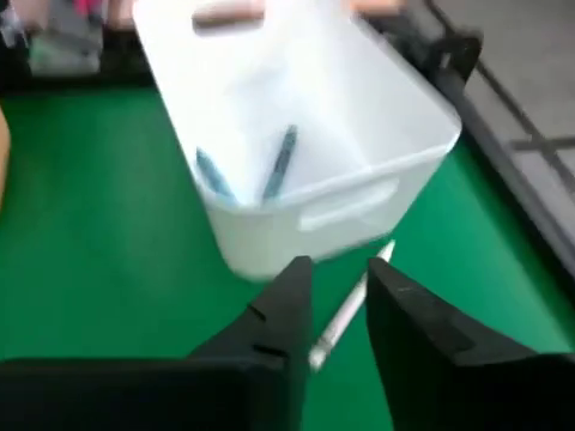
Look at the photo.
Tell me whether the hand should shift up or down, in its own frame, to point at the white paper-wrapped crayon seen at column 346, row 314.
down
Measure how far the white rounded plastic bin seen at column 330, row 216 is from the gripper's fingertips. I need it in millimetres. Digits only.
91
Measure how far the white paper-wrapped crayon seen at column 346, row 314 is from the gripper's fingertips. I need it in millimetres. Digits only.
119
